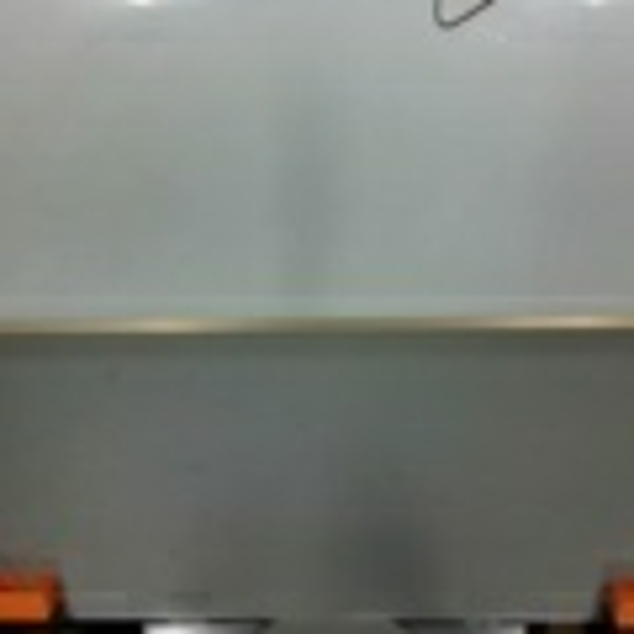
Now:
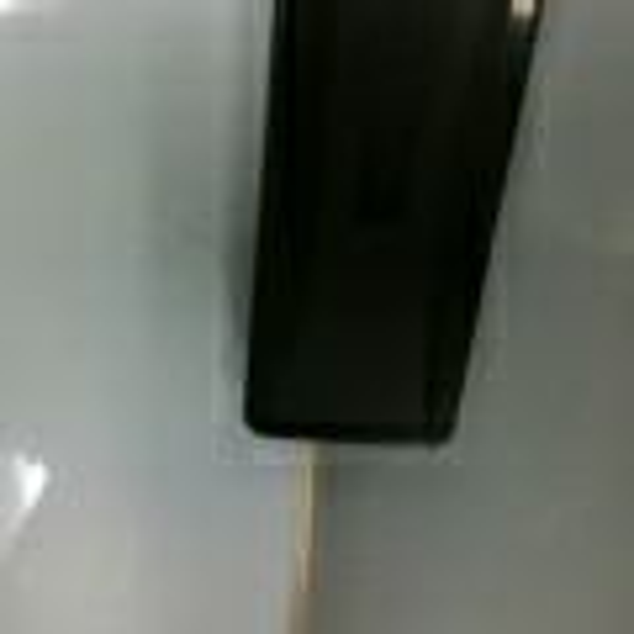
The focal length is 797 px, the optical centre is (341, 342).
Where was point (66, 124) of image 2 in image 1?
out of view
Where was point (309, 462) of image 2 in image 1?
out of view
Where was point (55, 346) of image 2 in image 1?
out of view
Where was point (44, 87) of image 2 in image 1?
out of view
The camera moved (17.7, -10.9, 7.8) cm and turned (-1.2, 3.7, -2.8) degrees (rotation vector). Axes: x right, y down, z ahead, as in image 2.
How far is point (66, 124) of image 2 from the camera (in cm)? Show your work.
Match in image 1: out of view, so can't triangulate
Estimated depth ≈ 18.1 cm
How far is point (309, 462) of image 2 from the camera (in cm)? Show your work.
Match in image 1: out of view, so can't triangulate
Estimated depth ≈ 22.4 cm
